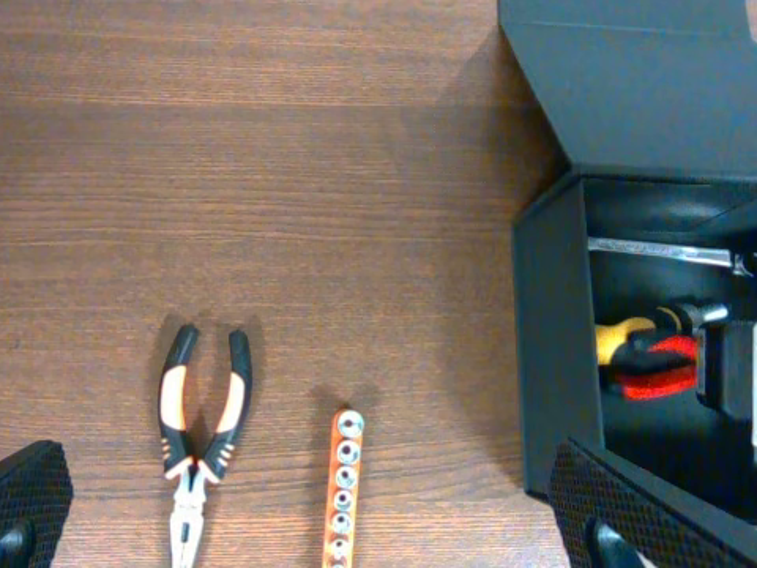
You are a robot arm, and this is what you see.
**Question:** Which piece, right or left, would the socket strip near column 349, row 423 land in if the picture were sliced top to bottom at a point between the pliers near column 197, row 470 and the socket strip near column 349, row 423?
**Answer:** right

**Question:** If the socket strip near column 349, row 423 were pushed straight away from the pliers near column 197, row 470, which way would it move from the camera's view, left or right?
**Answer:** right

